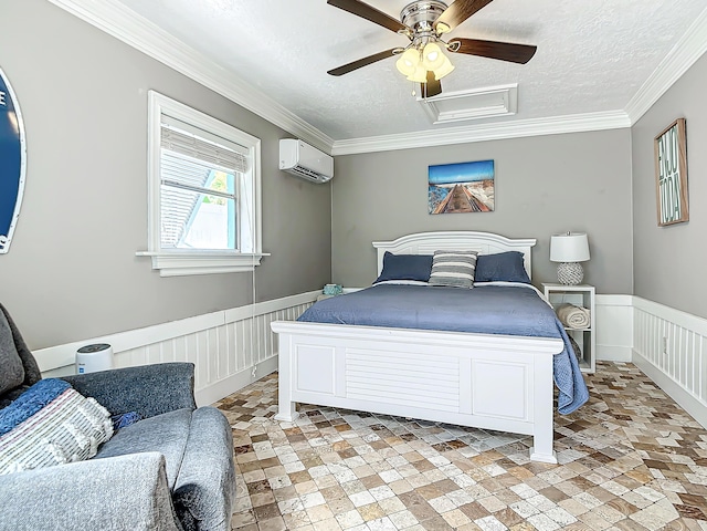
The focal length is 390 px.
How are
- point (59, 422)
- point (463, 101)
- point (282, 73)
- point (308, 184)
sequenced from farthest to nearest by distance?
1. point (308, 184)
2. point (463, 101)
3. point (282, 73)
4. point (59, 422)

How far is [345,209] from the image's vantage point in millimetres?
4801

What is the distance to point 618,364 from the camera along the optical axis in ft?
12.2

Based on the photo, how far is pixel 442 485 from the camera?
5.96 feet

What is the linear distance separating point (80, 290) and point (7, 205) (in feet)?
1.64

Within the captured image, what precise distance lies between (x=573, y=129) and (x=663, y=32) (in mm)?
1541

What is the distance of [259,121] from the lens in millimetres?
3400

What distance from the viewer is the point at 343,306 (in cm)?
258

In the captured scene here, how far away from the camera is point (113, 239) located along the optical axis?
2.16 m

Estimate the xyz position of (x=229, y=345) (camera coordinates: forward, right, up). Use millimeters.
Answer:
(3059, -964, -621)

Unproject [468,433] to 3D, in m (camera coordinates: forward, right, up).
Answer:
(2.34, 0.69, -0.99)

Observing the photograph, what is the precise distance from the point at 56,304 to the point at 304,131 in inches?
112

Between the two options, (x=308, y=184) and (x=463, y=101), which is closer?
(x=463, y=101)

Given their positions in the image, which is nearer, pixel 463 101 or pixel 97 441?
pixel 97 441

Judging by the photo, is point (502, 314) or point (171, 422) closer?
point (171, 422)

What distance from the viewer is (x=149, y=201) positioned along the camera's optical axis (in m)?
2.37

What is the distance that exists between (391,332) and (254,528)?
1.17 metres

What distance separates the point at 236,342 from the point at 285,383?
0.77m

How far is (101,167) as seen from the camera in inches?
82.3

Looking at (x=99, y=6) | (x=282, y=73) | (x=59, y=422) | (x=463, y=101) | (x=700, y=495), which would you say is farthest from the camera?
(x=463, y=101)

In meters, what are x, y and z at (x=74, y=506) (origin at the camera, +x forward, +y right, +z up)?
(0.78, -0.55, -0.48)

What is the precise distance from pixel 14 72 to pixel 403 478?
8.25 ft

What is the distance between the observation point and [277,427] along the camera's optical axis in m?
2.45
